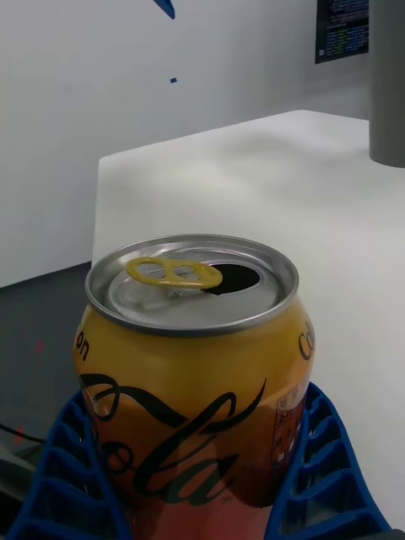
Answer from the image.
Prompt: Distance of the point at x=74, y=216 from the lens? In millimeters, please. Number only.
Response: 1904

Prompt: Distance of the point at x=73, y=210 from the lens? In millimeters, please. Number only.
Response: 1882

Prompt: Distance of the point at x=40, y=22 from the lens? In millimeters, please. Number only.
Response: 1355

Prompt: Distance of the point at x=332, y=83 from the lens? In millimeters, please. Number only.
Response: 1728

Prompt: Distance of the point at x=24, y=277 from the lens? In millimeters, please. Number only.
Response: 2061

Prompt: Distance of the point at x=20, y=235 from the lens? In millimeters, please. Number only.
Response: 1899

